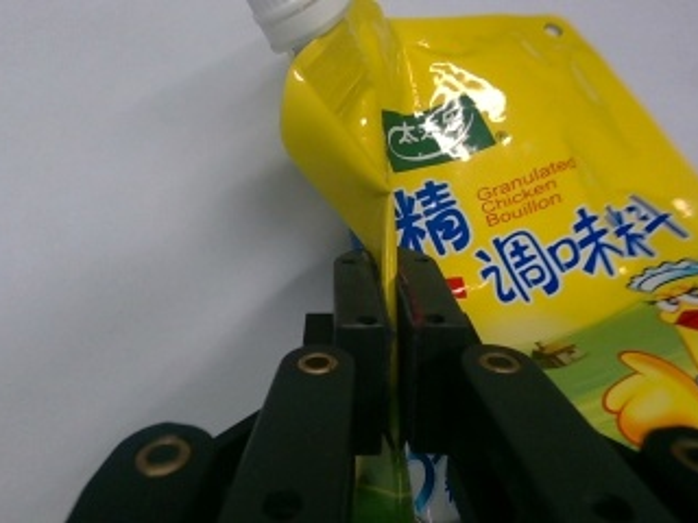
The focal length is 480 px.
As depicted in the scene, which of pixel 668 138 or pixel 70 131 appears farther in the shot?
pixel 668 138

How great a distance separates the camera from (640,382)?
10.0 cm

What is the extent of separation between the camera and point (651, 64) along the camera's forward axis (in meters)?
0.169

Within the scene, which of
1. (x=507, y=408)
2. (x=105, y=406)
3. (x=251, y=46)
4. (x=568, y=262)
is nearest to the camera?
(x=507, y=408)

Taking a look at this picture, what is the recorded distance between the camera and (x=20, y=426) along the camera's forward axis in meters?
0.098

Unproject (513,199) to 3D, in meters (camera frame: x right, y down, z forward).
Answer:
(0.044, -0.017, 0.129)

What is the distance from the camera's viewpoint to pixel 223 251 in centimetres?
12.0

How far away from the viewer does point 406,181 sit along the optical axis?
0.119 metres

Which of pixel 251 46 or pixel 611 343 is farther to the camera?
pixel 251 46

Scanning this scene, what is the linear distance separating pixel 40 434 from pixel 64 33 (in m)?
0.118

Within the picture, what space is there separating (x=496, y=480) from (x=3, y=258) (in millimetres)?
119

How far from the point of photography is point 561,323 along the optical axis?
0.114 m

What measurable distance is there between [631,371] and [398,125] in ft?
0.250

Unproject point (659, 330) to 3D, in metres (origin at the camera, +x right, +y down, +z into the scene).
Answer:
(0.070, 0.016, 0.109)

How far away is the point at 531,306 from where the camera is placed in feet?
0.384

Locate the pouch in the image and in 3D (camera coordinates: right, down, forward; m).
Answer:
(570, 251), at (0.057, -0.003, 0.124)

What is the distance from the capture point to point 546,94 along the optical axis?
0.448 ft

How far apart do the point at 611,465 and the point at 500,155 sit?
9.6 cm
